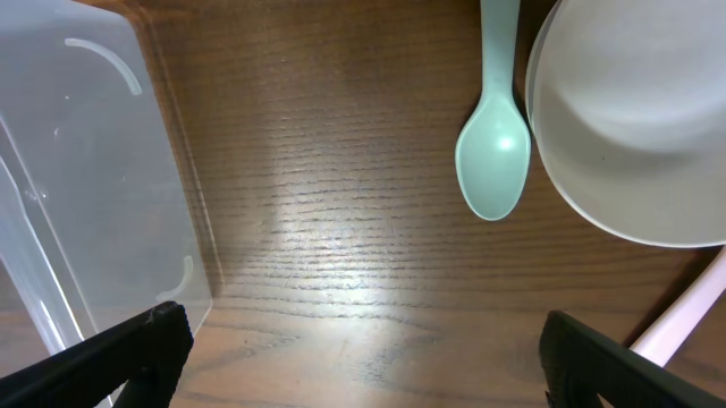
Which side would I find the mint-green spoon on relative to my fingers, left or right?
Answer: Right
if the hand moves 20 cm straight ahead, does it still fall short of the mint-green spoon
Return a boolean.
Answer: False
